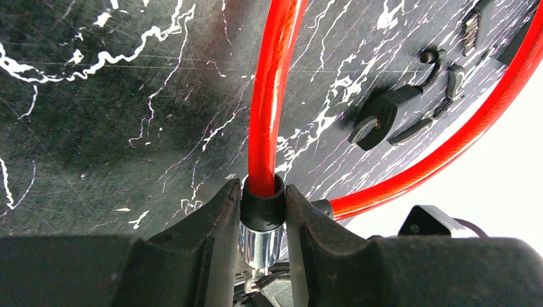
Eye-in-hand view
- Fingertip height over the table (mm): 35
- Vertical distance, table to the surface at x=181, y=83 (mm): 0
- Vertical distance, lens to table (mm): 95
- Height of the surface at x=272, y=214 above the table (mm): 53
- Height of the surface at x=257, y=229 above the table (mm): 52
